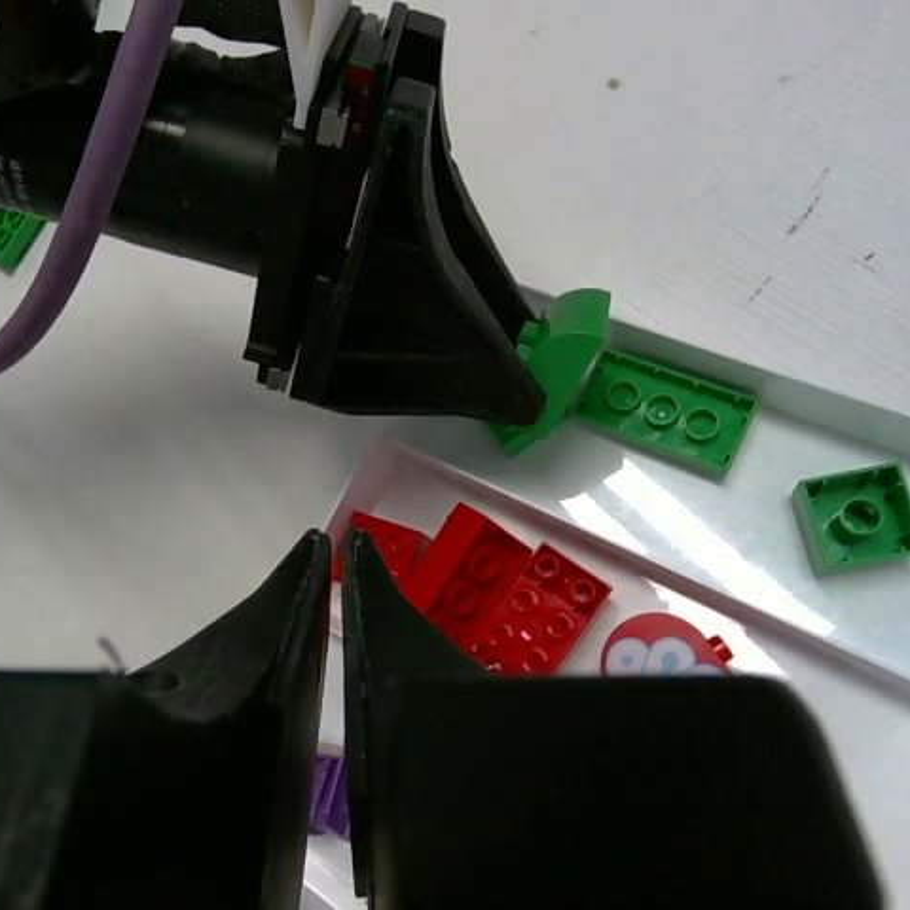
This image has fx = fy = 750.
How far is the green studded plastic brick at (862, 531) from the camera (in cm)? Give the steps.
True size ≈ 3.3 cm
Edges: (849, 472), (870, 565)
Size in the image = √((870 - 849)² + (565 - 472)²) = 95 px
Depth = focal length · true size / size in the image = 750 · 3.3 / 95 = 26.1 cm
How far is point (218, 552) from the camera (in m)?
0.37
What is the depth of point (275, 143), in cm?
20.2
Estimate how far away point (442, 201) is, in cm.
24.8
